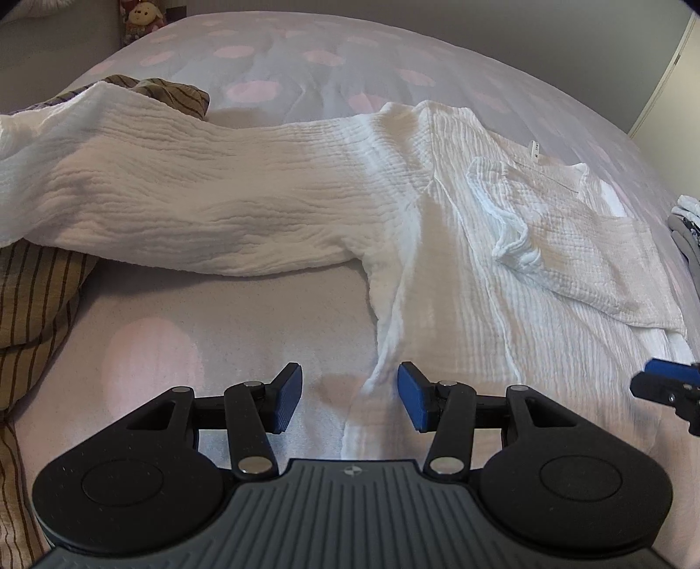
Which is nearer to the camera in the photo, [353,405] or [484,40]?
[353,405]

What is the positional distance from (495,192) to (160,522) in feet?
1.000

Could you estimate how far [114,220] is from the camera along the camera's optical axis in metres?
0.140

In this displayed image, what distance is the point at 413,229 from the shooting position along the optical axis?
0.757 ft

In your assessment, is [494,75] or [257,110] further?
[494,75]

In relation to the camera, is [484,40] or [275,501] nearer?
[275,501]

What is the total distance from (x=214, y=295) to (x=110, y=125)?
144mm

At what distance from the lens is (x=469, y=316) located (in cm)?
20.1

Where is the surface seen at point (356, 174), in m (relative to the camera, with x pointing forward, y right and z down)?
(0.262, 0.003, -0.099)

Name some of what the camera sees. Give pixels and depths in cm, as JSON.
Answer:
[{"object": "spread sleeve", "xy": [175, 206], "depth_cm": 16.7}]

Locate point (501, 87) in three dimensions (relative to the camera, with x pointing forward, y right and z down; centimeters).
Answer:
(54.0, 31.5, -43.4)

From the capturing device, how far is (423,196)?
0.258m

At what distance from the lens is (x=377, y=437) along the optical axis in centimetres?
15.2

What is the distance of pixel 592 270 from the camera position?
234 millimetres

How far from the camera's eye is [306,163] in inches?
10.21

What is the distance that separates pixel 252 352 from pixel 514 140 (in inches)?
17.14

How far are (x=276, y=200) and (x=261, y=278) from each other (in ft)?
0.178

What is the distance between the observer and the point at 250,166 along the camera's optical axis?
24.2 centimetres
